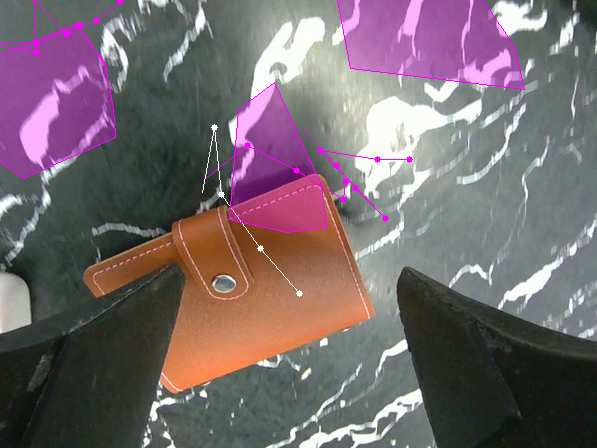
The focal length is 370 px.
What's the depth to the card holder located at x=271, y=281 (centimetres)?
Roughly 15.1 cm from the viewpoint.
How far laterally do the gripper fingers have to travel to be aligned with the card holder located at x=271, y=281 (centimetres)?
Roughly 0.6 cm left for the card holder located at x=271, y=281.
